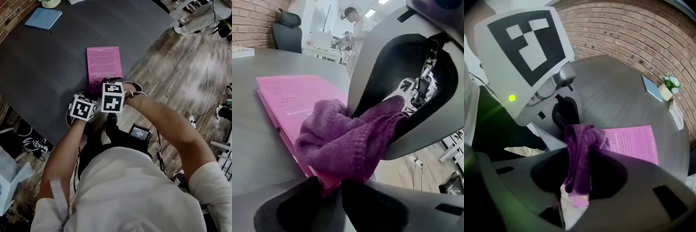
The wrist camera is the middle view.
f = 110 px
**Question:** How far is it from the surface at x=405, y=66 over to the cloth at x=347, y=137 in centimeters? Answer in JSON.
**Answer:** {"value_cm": 10}

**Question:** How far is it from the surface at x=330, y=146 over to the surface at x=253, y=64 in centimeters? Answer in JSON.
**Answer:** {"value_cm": 47}

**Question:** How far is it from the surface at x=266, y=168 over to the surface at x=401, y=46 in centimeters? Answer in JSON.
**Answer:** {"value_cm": 18}

